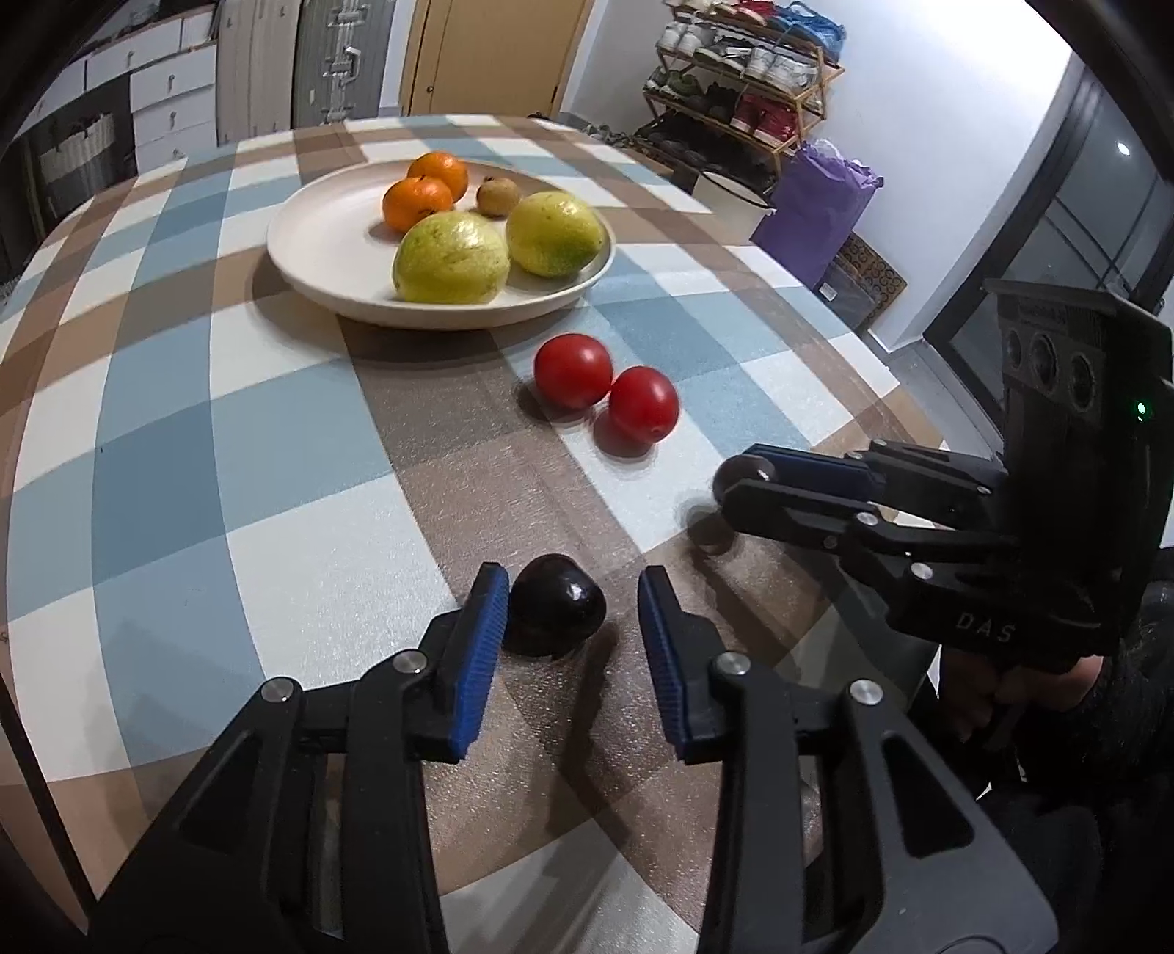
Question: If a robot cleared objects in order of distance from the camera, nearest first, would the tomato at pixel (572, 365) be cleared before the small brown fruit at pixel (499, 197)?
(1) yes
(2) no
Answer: (1)

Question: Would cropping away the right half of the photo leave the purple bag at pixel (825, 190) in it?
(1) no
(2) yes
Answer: (1)

